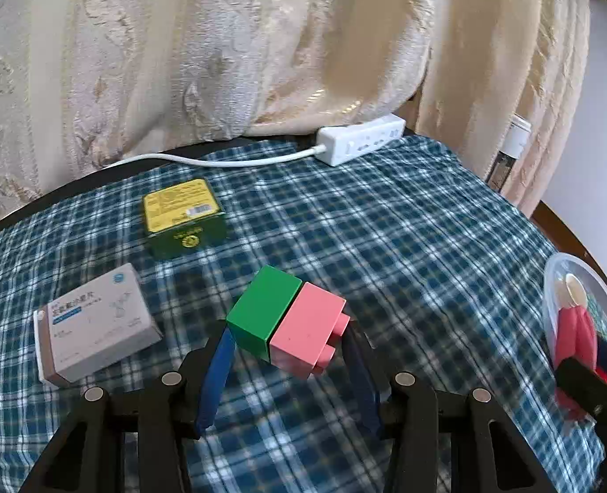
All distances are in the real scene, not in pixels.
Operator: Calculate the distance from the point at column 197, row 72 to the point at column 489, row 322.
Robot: 371 mm
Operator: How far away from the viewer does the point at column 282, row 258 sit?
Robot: 221 mm
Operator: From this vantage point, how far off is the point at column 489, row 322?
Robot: 189 mm
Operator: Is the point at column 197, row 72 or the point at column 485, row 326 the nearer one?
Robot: the point at column 485, row 326
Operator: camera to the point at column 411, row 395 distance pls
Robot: 68 mm
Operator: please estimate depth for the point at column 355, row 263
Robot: 224 mm
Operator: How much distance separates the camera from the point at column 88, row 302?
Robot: 146 mm
